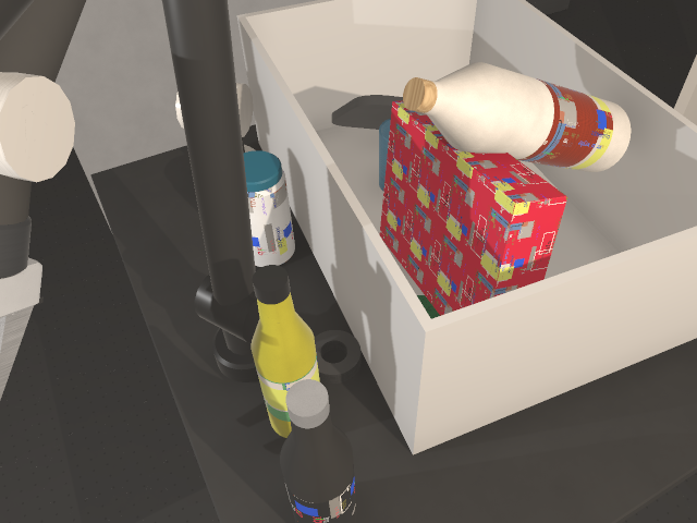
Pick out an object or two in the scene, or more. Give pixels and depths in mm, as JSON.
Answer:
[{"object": "bottle", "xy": [280, 344], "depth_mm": 540}, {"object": "jar", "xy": [268, 208], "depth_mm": 744}, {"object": "box", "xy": [464, 216], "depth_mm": 610}]

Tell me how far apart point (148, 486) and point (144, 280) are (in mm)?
687

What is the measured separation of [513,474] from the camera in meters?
0.618

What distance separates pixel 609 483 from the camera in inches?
23.92

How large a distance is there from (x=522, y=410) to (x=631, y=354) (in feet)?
0.468

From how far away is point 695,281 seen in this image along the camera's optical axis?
60.6cm

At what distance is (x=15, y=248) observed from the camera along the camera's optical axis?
1.544ft

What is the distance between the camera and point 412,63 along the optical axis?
101.2cm

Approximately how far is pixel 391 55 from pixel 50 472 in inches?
44.59

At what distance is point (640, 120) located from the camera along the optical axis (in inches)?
28.08

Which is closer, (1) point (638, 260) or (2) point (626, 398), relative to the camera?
(1) point (638, 260)

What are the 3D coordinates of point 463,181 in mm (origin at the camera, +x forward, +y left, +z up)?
(602, -116, 81)

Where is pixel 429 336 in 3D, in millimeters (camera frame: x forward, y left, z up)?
(482, -65, -60)

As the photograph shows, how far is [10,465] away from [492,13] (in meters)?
1.349

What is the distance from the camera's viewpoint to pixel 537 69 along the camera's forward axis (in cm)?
87.5

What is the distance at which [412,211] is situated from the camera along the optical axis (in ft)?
2.378

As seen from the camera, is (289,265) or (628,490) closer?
(628,490)

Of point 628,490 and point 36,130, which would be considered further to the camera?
point 628,490
